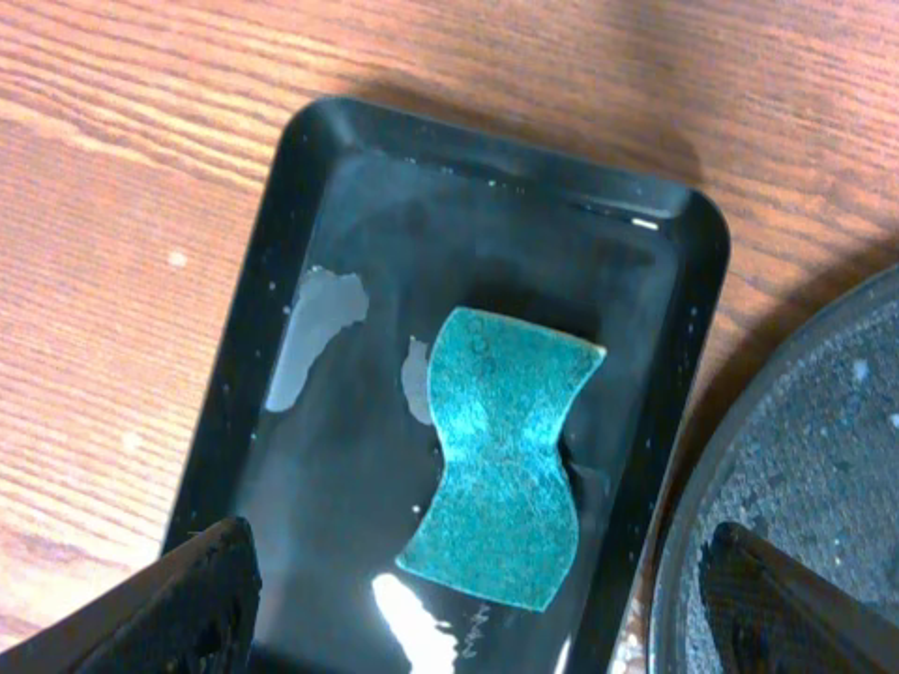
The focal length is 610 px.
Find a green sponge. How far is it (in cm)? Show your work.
Location: (495, 542)
Edge pixels: (480, 596), (524, 322)
Apparent size = sqrt((524 - 480)^2 + (596 - 322)^2) = 278 px
True size ≈ 11.4 cm
Depth = focal length * true size / apparent size = 610 * 11.4 / 278 = 25.0 cm
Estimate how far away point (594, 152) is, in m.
0.28
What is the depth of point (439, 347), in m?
0.25
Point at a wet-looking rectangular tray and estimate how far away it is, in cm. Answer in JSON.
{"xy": [465, 218], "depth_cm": 28.3}
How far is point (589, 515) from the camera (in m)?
0.27
